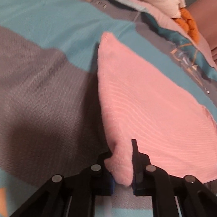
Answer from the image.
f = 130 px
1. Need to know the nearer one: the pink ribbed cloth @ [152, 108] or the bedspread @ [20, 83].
The bedspread.
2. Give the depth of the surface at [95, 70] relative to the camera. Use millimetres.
About 196 millimetres.
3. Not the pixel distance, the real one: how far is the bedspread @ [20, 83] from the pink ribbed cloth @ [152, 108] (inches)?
About 7.5 inches.
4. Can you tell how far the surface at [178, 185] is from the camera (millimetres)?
About 59 millimetres.
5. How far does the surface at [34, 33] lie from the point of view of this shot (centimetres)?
About 16.8 centimetres.
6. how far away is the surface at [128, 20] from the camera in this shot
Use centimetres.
About 35.0 centimetres.
